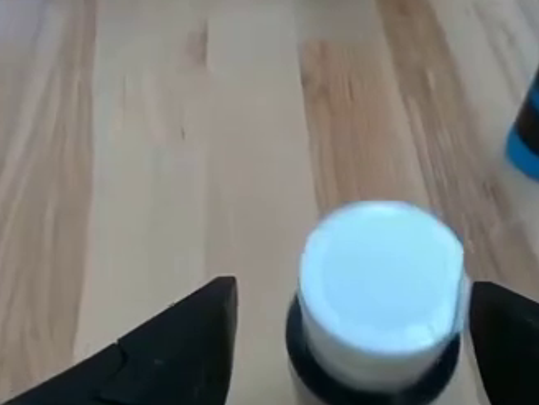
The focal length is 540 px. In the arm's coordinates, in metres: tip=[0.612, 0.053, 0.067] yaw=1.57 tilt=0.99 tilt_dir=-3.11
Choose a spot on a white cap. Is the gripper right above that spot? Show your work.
White cap: pixel (383, 287)
Where the gripper would land: (359, 301)
Error right in the picture: about 0.002 m
Error up in the picture: about -0.010 m (measured in the arm's xy plane; from this camera angle, the point appears above the landing spot)
Picture right, in the arm's axes = (cos(yaw), sin(yaw)) = (cos(1.57), sin(1.57)) = (0.001, 1.000)
Picture up, in the arm's axes = (-sin(yaw), cos(yaw)) = (-1.000, 0.001)
Move = error right * picture right + error up * picture up = 0.002 * (0.001, 1.000) + (-0.010) * (-1.000, 0.001) = (0.010, 0.002) m
Goal = tip + move = (0.612, 0.053) + (0.010, 0.002) = (0.622, 0.055) m
Distance to move = sqrt(0.010^2 + 0.002^2) = 0.010 m
Lined up (within 0.02 m)? 0.010 < 0.02, so yes
